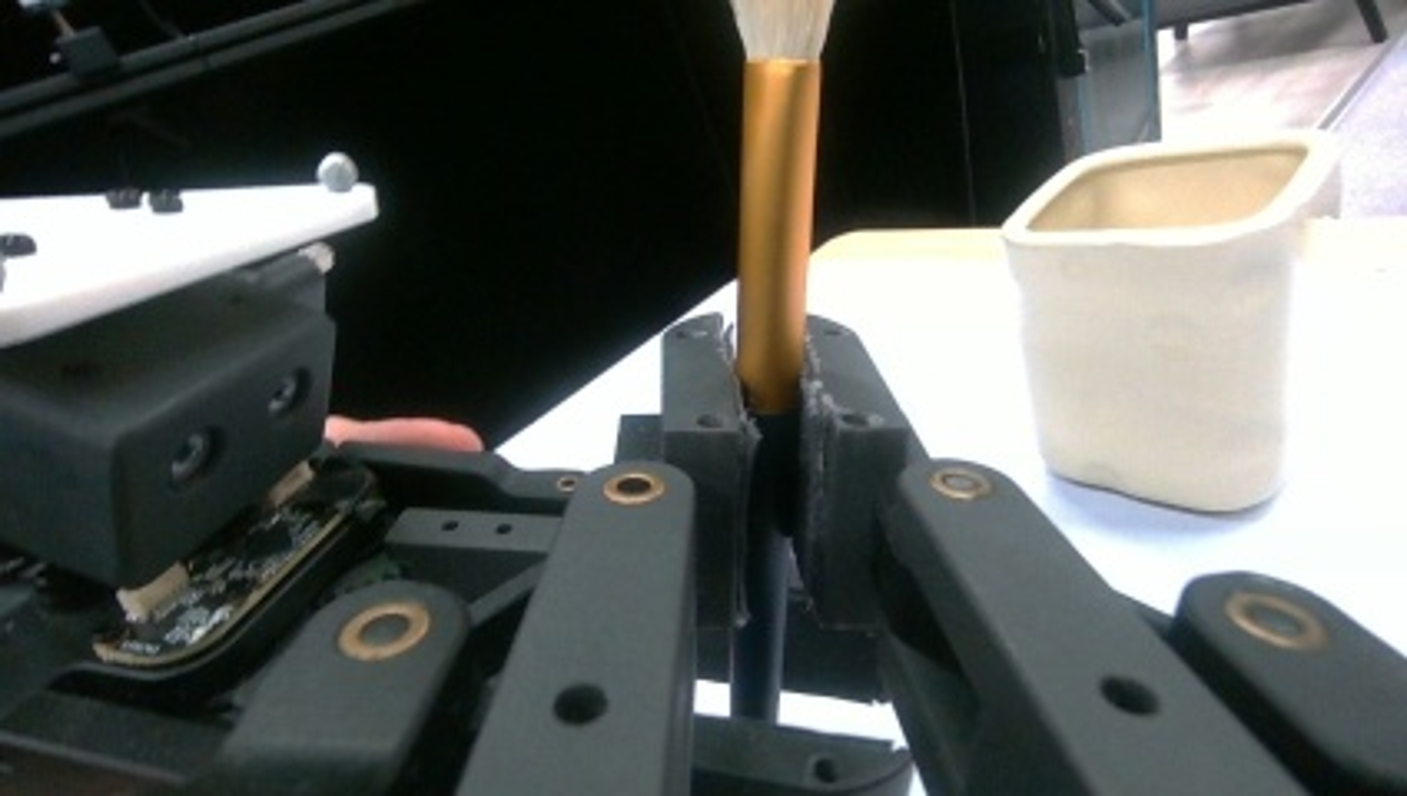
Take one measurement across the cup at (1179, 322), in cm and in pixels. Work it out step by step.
Actual size ≈ 13.0 cm
Edge pixels: (1166, 145), (1194, 509)
Size in the image = √((1194 − 1166)² + (509 − 145)²) = 365 px
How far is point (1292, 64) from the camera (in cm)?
245.1
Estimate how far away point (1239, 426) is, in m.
0.221
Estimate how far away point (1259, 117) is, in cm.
217.4
